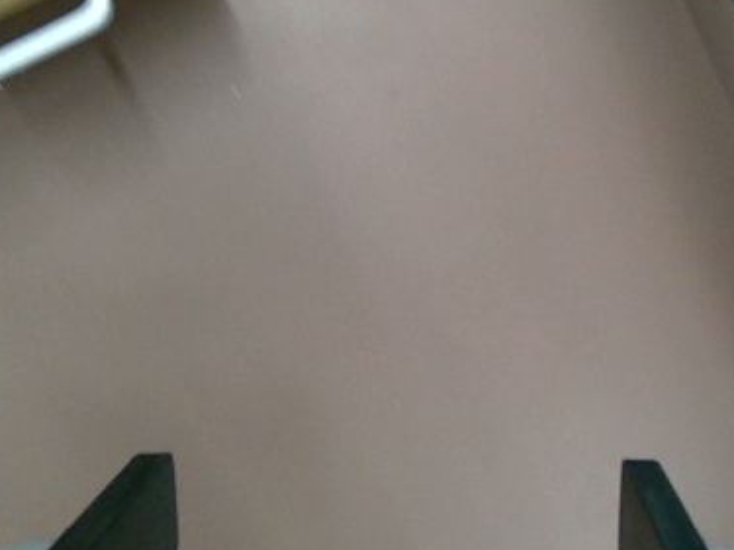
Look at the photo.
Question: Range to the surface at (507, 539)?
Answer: 64.7 cm.

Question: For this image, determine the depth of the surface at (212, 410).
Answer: 61.6 cm.

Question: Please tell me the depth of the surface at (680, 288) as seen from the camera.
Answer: 63.2 cm.

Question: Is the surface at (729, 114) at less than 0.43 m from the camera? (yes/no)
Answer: No.

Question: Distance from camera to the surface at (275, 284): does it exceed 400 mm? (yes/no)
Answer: Yes.

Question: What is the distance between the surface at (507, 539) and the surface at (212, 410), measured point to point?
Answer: 26.7 cm.

